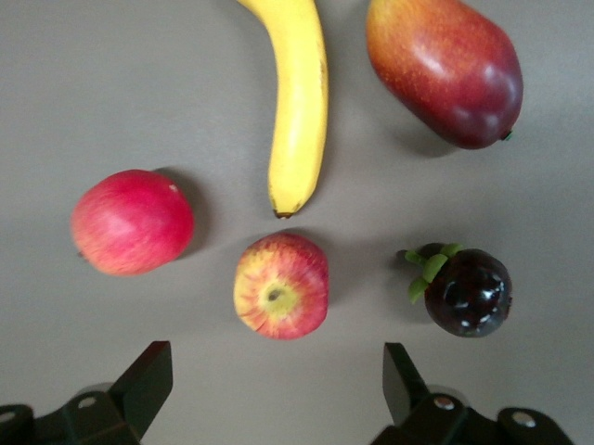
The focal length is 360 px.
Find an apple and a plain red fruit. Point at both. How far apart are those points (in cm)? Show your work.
Apple: pixel (281, 277), depth ≈ 23.7 cm
Plain red fruit: pixel (133, 222), depth ≈ 22.9 cm
Gap across the image ≈ 10.1 cm
Depth gap = 23.7 - 22.9 = 0.8 cm
Total distance = √(gap across the image² + depth gap²) = √(10.1² + 0.8²) = 10.1 cm
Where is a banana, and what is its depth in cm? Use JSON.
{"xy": [290, 20], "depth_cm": 22.6}
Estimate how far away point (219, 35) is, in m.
0.27
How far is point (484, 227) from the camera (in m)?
0.28
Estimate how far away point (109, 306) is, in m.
0.32
